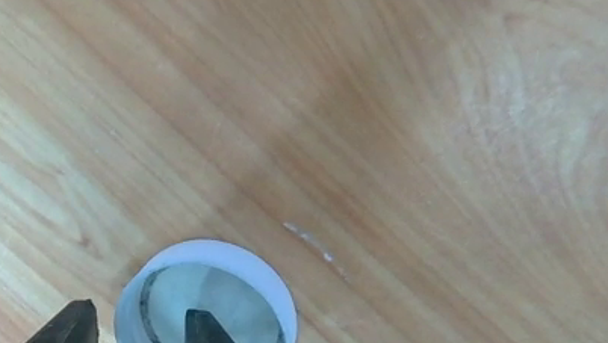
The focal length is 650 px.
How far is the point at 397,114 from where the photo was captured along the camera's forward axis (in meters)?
0.129

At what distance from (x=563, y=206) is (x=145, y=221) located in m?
0.082

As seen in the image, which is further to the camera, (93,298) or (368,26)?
(93,298)

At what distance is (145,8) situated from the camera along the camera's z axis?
0.419 ft

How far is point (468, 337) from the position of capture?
5.56 inches

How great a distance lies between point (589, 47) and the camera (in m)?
0.122

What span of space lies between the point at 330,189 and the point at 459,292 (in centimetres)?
3.3

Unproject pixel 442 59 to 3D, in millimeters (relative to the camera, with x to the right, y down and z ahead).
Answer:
(23, -19, 125)

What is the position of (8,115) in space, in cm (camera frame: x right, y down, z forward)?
(-6.6, -1.3, 13.8)

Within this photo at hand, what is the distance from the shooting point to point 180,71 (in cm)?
13.1

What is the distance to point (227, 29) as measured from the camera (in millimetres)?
127

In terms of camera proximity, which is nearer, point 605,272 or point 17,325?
point 605,272

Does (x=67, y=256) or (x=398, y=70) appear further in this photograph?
(x=67, y=256)

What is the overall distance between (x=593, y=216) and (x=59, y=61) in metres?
0.108

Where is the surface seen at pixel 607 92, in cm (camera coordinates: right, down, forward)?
(5.0, -1.3, 12.4)

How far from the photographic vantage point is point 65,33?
13.1 centimetres

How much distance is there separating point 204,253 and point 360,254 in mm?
33

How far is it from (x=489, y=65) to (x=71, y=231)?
0.306ft

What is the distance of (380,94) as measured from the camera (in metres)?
0.128

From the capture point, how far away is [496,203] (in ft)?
0.432

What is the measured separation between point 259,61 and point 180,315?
2.30 inches
